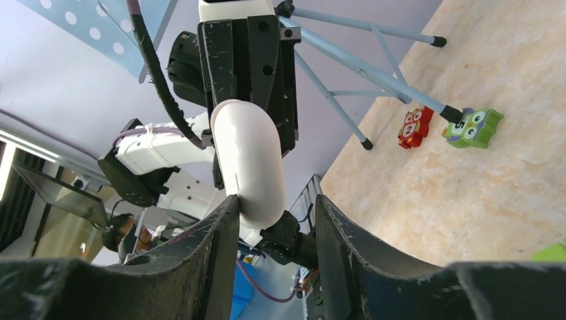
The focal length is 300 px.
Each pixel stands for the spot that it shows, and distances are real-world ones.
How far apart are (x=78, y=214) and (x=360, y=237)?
1.056 meters

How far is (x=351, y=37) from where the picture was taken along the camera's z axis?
72.4 cm

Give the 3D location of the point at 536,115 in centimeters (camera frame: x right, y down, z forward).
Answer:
(28.8, -5.1, 33.4)

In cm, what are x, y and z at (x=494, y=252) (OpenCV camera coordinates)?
(22.1, 9.6, 30.8)

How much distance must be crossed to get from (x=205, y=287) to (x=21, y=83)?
97.5 cm

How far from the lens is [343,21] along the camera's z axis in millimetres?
525

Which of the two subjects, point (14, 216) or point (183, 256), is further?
point (14, 216)

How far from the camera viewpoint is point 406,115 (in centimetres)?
54.6

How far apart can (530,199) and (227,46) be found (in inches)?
12.84

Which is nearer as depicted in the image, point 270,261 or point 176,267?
point 176,267

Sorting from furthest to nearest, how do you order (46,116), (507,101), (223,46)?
(46,116) > (507,101) > (223,46)

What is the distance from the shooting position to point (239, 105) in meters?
0.140

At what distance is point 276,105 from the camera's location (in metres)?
0.222

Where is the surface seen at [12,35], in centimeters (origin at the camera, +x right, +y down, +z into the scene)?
(-64.4, -29.6, 71.6)

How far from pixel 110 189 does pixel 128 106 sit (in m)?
0.258

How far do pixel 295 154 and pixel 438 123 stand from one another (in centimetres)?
44.3

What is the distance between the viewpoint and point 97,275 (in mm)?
38

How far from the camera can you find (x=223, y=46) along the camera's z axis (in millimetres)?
210

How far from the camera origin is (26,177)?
2.468 ft

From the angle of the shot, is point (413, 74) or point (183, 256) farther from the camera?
point (413, 74)

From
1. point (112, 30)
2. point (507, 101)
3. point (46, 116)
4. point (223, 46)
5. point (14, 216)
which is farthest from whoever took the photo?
point (14, 216)

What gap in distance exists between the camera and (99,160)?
17.35 inches

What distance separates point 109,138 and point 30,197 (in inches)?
158.29
